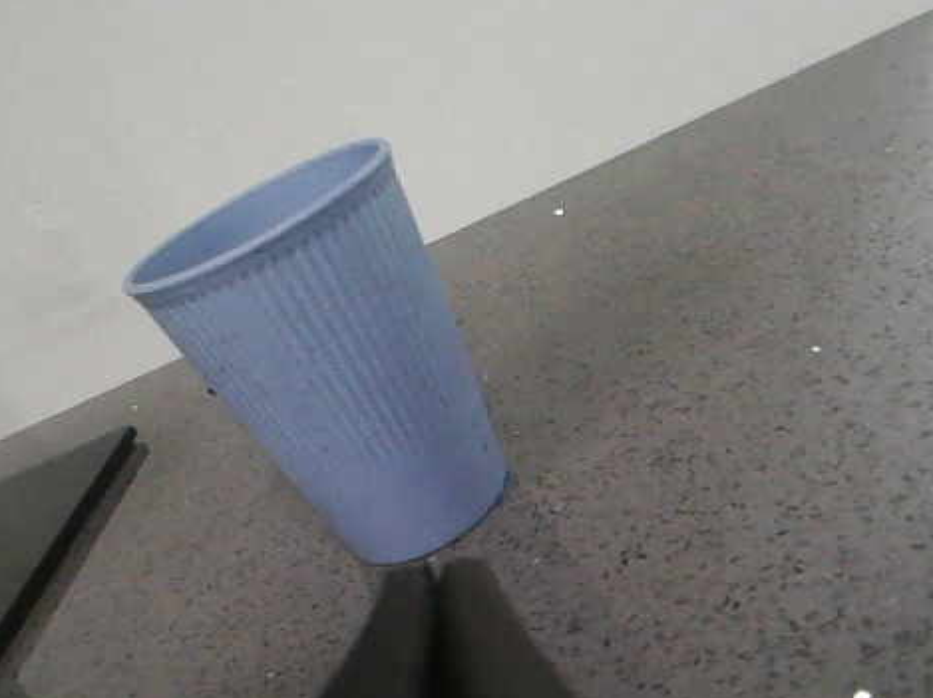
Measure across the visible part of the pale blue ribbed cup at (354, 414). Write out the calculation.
Real size ≈ 12.2 cm
Edge pixels: (244, 194), (424, 553)
Size in the image = sqrt((424 - 244)^2 + (553 - 194)^2) = 402 px
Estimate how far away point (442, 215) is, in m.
0.56
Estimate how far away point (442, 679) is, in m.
0.09
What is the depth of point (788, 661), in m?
0.19
